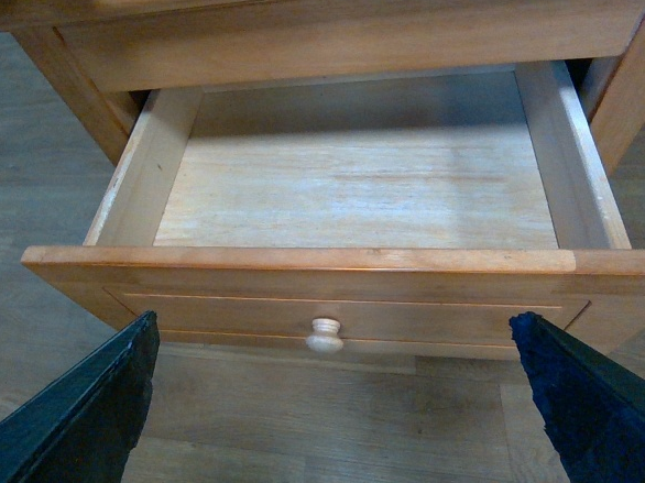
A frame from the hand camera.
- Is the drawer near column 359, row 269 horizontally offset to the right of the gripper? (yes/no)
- Yes
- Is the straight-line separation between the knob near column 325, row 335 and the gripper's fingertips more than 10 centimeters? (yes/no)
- Yes
